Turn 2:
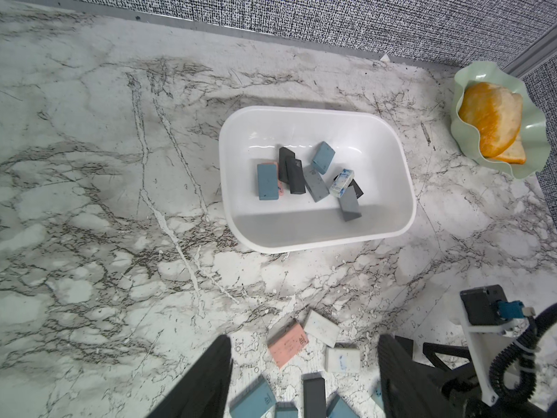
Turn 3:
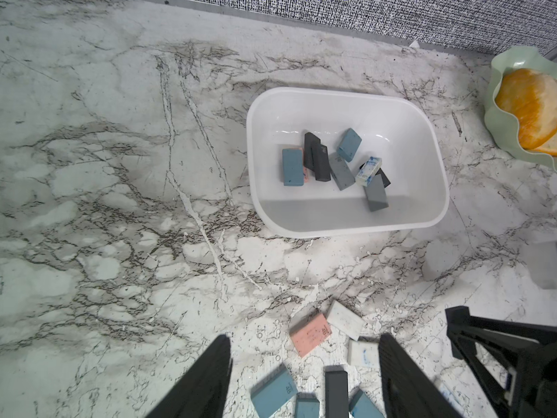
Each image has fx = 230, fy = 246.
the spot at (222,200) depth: 285 millimeters
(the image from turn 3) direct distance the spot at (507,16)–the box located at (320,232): 562 millimeters
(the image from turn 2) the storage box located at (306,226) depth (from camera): 314 millimeters
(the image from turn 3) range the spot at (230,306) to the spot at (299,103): 231 millimeters
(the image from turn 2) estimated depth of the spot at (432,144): 405 millimeters
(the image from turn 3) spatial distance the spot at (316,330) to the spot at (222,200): 175 millimeters
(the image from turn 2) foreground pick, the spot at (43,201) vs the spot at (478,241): The spot at (43,201)
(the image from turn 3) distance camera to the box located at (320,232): 228 millimeters
